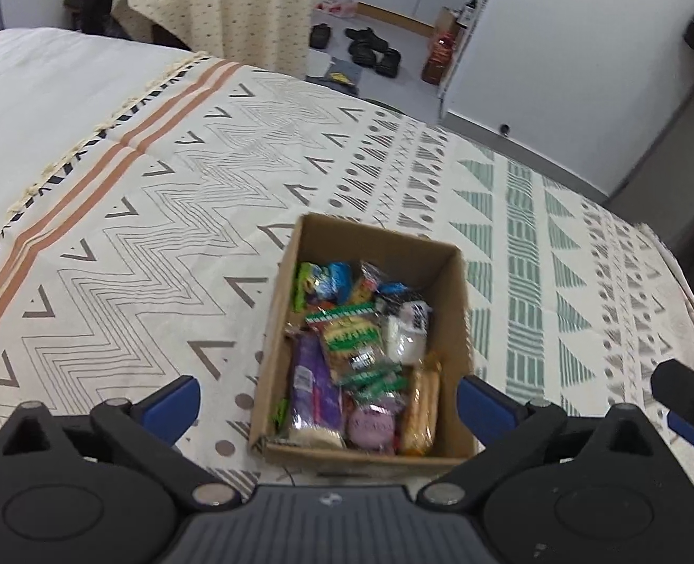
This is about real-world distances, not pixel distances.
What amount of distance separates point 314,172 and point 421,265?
241 millimetres

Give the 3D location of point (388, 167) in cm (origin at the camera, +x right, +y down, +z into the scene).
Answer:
(6.4, -17.5, 58.5)

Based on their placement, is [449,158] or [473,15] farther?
[473,15]

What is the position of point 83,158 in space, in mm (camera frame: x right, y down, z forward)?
(-369, -176, 445)

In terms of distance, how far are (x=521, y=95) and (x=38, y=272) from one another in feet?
5.657

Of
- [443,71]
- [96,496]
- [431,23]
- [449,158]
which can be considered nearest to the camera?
[96,496]

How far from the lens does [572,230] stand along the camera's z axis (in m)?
0.613

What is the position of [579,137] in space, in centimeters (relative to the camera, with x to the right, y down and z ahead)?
(104.3, -64.0, 145.2)

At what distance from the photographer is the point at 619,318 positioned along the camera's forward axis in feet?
1.714

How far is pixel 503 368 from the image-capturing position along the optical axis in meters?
0.417

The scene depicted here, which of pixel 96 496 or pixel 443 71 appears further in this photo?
pixel 443 71

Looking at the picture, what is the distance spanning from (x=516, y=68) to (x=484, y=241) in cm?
126.2

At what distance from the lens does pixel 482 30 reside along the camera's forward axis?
128.6cm

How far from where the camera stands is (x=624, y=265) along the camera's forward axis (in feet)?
1.970

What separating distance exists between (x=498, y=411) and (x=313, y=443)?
0.186 metres

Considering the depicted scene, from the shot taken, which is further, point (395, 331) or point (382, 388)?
point (395, 331)

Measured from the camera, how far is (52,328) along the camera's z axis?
31.1 centimetres

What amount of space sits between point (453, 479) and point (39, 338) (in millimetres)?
403

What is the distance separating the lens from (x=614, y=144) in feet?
4.577

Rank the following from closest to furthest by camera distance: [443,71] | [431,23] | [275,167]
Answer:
[275,167] < [443,71] < [431,23]

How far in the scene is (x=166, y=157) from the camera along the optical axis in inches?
19.09

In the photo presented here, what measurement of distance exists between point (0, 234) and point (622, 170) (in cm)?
211.2

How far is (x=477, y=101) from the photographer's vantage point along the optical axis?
1.525 meters
